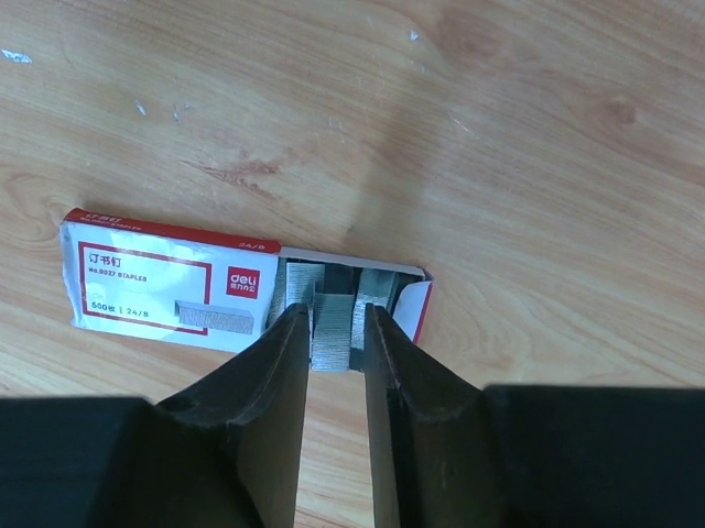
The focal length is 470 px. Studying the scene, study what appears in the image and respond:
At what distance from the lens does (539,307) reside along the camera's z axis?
16.4 cm

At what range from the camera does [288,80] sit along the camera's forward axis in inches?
5.33

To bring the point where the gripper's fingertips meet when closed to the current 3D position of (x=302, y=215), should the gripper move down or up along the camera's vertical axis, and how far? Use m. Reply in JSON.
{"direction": "up", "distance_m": 0.033}

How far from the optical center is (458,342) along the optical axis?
170 mm

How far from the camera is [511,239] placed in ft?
0.50

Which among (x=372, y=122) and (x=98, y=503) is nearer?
(x=98, y=503)

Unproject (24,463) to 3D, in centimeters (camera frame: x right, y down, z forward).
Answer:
(-2.2, 1.3, 3.0)

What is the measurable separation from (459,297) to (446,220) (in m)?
0.03

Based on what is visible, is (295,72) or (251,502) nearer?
(251,502)

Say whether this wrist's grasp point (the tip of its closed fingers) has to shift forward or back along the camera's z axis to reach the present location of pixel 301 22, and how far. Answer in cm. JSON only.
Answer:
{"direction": "back", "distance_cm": 2.0}

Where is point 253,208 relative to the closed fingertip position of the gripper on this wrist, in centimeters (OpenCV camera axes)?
(-2.0, -3.5, 0.2)

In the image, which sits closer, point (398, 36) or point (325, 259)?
point (398, 36)

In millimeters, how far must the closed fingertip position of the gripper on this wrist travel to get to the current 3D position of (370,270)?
23

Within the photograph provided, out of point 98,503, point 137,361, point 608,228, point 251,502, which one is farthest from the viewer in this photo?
point 137,361

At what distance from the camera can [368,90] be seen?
136 mm

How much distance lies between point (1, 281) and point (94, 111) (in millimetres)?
74

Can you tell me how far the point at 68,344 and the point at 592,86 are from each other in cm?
19.7

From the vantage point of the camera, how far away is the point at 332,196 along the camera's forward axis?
149 millimetres

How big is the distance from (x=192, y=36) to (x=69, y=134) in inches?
1.97

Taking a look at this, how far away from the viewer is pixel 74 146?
0.14m

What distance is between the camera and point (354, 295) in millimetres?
155

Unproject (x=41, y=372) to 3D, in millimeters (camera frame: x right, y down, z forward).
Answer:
(-122, 42, 179)

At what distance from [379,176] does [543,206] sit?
5.2 centimetres

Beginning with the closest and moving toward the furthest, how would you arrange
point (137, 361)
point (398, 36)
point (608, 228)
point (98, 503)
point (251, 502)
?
1. point (98, 503)
2. point (251, 502)
3. point (398, 36)
4. point (608, 228)
5. point (137, 361)

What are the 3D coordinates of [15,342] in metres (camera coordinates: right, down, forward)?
(-0.128, 0.030, 0.174)

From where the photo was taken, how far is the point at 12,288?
6.48 inches
